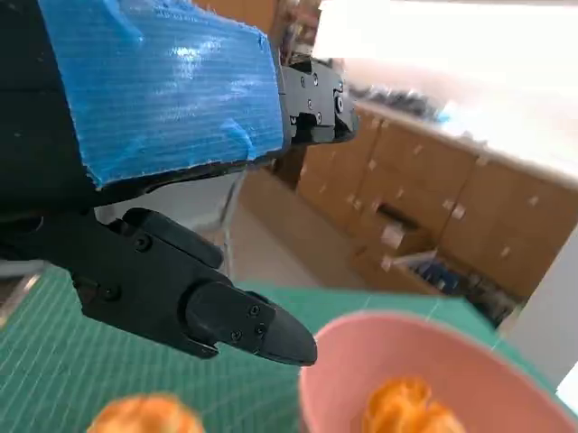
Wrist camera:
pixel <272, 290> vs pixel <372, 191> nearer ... pixel <272, 290>
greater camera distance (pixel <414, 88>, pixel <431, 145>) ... pixel <414, 88>
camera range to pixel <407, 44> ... 7.5 feet
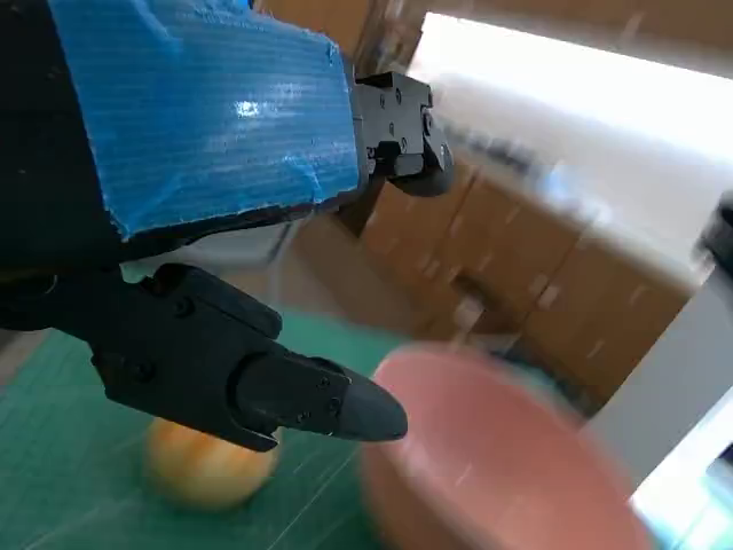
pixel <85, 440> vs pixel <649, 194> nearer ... pixel <85, 440>
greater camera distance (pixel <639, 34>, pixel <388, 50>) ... pixel <388, 50>
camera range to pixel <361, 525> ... 1.0 feet
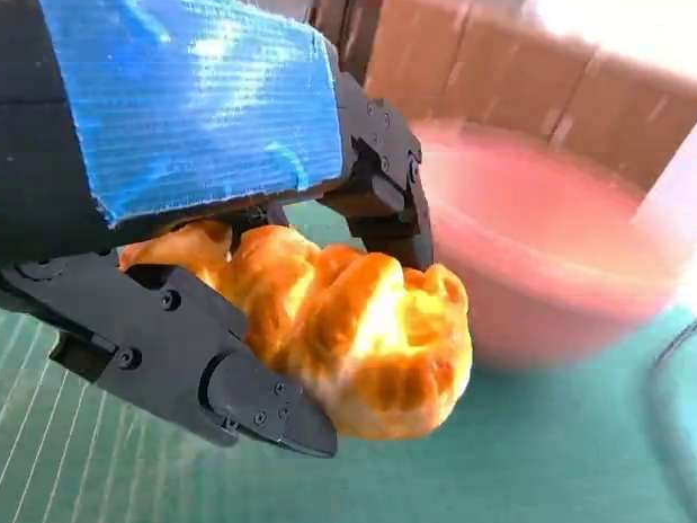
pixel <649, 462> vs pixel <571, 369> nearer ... pixel <649, 462>
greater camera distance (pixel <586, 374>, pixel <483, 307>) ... pixel <586, 374>
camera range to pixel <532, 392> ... 0.9 feet
